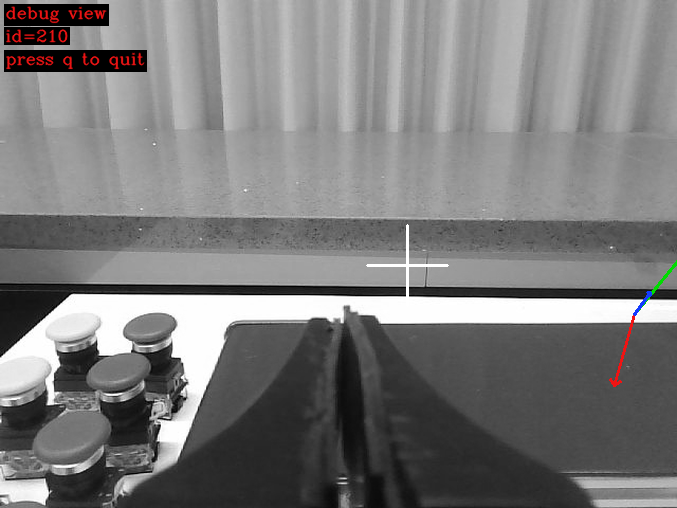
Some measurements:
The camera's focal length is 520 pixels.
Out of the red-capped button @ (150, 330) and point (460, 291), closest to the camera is the red-capped button @ (150, 330).
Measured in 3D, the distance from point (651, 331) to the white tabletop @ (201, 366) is 37.0 centimetres.
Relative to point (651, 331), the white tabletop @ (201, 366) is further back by 7.8 centimetres.
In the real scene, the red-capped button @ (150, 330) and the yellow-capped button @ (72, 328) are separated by 5.9 centimetres, point to point.
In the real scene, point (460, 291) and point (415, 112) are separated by 62.9 centimetres, point to point.
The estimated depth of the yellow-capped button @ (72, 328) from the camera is 38.7 centimetres.
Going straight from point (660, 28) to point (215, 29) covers 91.2 centimetres.
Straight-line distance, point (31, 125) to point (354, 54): 72.7 centimetres.
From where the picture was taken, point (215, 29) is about 110.2 centimetres away.
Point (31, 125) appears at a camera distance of 115.2 centimetres.
